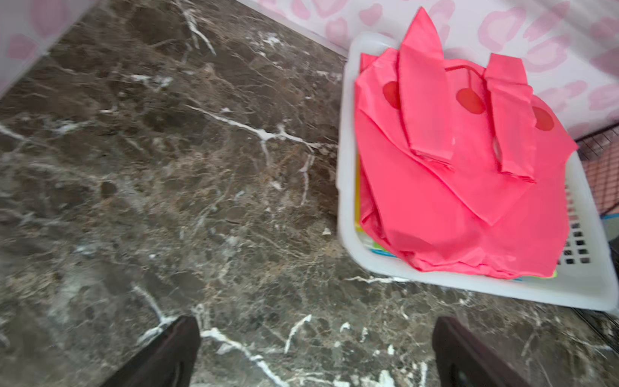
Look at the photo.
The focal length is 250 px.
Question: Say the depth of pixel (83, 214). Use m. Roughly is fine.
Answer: 0.25 metres

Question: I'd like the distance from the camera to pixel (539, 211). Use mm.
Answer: 265 millimetres

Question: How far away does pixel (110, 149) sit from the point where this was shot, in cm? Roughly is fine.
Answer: 27 centimetres

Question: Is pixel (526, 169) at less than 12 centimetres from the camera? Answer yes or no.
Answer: no

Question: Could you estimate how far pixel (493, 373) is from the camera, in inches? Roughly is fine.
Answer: 3 inches

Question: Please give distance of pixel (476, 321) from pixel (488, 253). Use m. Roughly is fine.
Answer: 0.17 metres

